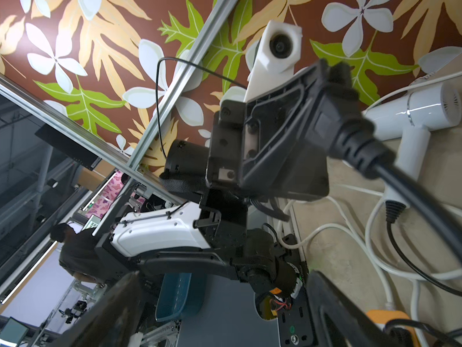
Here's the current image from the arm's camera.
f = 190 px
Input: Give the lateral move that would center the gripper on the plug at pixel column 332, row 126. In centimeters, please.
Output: My estimate is 4.4 cm to the right.
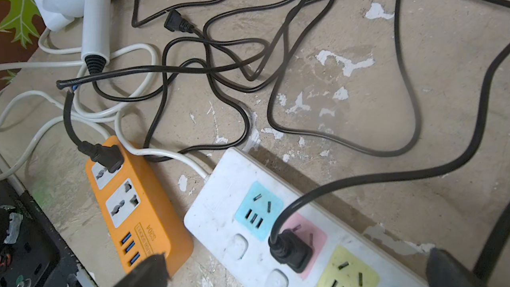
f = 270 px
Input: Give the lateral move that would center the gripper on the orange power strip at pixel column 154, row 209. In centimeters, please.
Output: My estimate is 13.6 cm to the left.
